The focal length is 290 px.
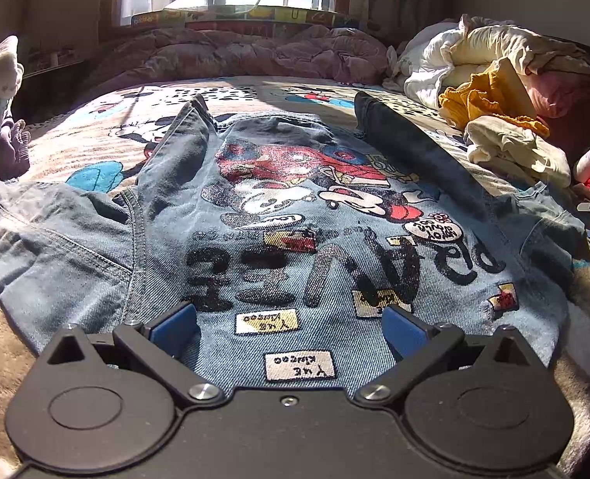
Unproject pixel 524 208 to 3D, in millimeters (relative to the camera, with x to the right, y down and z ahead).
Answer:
(272, -36, 263)

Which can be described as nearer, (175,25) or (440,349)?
(440,349)

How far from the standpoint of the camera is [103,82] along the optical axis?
3.596 ft

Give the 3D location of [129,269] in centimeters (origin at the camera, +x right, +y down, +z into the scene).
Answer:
(-9.6, 1.7, 14.9)

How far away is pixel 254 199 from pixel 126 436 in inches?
7.82

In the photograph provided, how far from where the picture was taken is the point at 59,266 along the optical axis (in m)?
0.140

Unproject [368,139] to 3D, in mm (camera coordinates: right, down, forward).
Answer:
(102, -139, 376)

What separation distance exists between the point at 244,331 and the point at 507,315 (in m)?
0.161

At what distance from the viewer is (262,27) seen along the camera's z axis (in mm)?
1334

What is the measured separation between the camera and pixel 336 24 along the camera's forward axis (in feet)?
4.462

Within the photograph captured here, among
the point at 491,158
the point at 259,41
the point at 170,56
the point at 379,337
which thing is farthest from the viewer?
the point at 259,41

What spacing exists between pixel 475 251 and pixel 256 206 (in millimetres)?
175

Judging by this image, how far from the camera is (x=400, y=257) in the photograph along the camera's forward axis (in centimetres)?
17.3

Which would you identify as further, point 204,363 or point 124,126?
point 124,126

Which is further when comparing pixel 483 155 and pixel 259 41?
pixel 259 41

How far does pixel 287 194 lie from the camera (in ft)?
0.772

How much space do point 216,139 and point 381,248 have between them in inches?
9.46

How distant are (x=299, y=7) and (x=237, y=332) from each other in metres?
1.809

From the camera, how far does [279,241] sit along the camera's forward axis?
0.175 m

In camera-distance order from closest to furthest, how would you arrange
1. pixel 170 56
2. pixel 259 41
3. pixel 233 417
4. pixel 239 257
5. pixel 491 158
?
pixel 233 417
pixel 239 257
pixel 491 158
pixel 170 56
pixel 259 41

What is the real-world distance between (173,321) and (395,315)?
94 mm

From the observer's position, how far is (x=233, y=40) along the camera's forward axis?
1.259 m

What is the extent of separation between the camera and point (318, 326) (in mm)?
133
